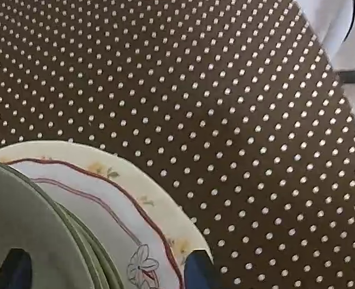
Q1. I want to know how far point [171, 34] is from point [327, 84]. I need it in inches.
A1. 5.4 inches

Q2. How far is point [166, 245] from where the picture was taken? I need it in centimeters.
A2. 15.7 centimeters

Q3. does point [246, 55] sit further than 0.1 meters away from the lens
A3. Yes

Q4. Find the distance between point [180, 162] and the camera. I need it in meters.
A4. 0.230 meters

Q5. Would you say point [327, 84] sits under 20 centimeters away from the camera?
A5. No

